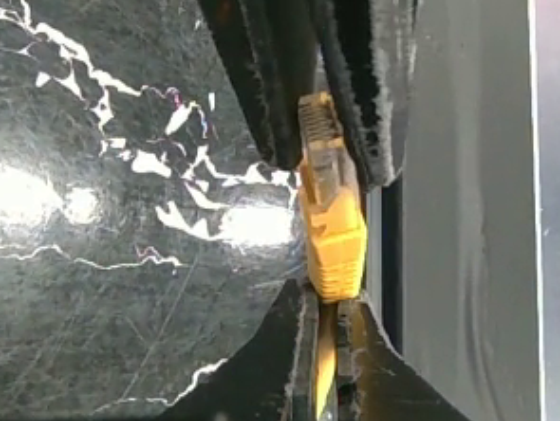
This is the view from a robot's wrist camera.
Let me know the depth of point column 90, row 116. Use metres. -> I'd say 0.231m.
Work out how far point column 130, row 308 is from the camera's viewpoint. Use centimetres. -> Roughly 23.4cm.
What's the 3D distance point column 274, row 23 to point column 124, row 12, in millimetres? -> It's about 166mm.
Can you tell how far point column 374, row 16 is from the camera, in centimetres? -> 8.3cm.
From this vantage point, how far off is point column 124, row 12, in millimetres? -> It's 242mm away.
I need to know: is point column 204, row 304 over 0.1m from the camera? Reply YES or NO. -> YES.
